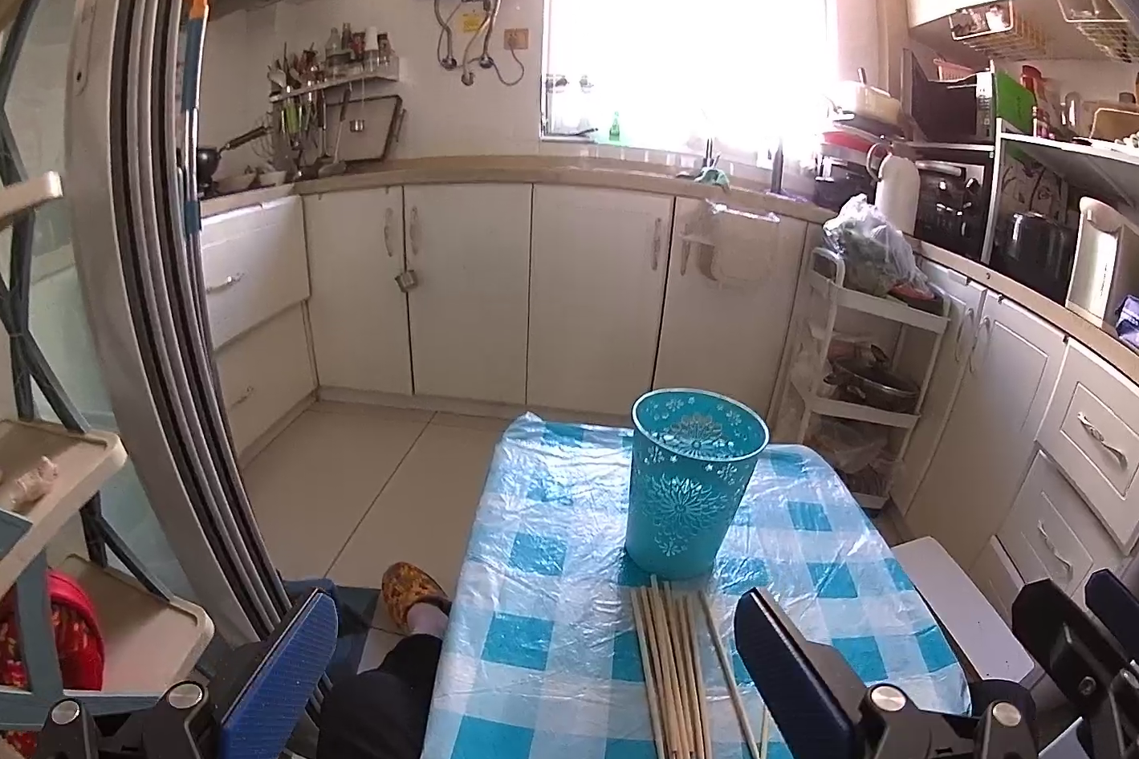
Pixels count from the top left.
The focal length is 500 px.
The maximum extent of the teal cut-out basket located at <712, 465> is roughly 192 mm.
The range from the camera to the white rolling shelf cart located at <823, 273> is 993 mm.
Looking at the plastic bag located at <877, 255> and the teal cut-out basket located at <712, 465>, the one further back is the plastic bag.
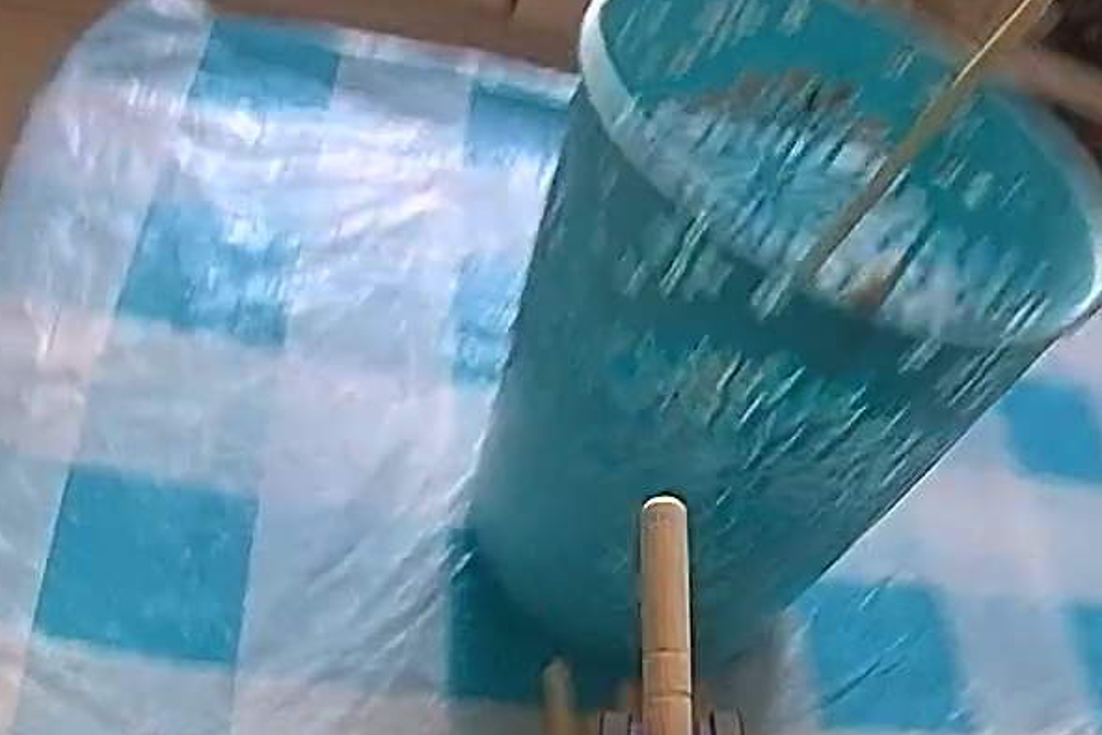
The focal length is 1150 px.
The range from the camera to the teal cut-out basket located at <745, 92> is 295 mm.
